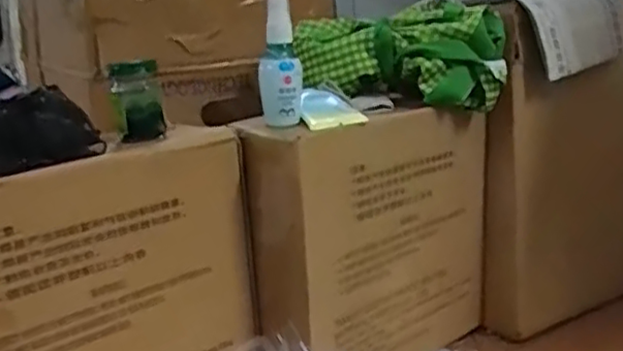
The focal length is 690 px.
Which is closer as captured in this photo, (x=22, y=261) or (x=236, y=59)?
(x=22, y=261)

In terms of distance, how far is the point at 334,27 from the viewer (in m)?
0.779

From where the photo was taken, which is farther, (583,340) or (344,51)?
(583,340)

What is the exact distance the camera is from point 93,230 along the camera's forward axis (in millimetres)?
537

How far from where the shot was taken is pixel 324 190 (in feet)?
1.992

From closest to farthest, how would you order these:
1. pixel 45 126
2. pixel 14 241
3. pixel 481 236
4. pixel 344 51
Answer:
pixel 14 241 → pixel 45 126 → pixel 344 51 → pixel 481 236

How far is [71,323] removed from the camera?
53.8 centimetres

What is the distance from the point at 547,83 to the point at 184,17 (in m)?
0.453

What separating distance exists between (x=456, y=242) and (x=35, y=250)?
44.0 centimetres

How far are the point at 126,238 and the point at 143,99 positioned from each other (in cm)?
12.2

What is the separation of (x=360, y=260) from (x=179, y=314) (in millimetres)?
176

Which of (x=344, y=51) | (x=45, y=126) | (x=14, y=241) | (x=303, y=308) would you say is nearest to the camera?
(x=14, y=241)

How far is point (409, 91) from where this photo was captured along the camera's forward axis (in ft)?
2.507

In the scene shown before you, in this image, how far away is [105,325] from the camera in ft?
1.838

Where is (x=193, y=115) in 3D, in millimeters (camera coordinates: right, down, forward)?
(-136, -70, 798)

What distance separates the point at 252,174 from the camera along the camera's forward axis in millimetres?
632

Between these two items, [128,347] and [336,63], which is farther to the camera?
[336,63]

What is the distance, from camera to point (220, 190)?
616mm

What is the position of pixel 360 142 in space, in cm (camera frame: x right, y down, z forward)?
(4.4, -3.0, 63.4)

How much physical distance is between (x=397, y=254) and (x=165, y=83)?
34.4 cm

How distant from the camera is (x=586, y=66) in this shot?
0.754 metres

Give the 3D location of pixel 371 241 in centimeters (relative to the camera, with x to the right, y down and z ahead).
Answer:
(5.8, 6.3, 66.7)

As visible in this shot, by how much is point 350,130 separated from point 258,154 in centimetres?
8.7
